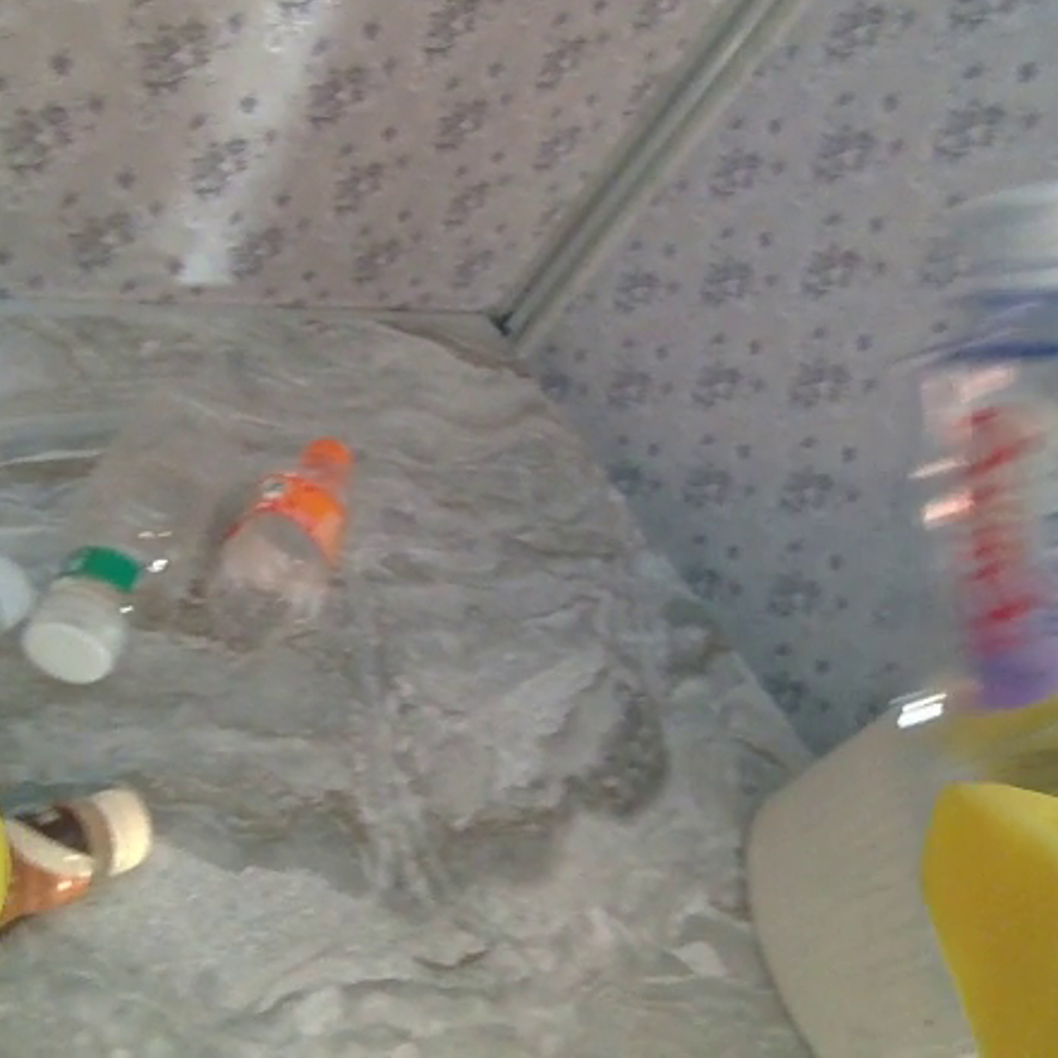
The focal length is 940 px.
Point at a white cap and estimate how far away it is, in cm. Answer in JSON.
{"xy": [77, 633], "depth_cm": 39.2}
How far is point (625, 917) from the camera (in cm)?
50.5
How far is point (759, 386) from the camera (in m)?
0.771
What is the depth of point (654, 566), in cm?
74.6
